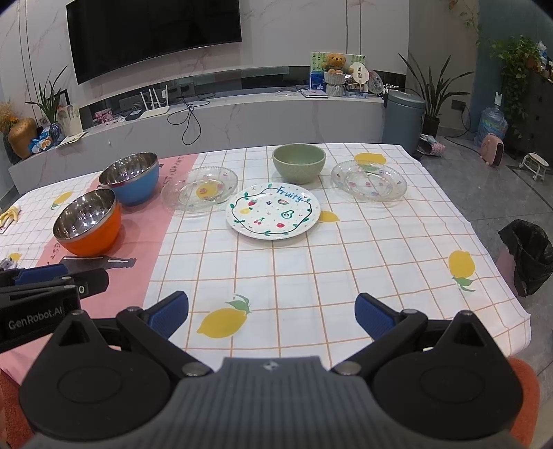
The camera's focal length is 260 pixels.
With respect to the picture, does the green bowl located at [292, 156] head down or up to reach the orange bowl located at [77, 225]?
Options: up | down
down
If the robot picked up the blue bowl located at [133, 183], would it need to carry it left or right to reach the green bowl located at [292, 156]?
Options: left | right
right
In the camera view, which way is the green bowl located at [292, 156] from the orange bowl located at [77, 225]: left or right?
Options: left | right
right
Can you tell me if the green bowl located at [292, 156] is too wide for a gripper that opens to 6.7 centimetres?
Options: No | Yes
Yes
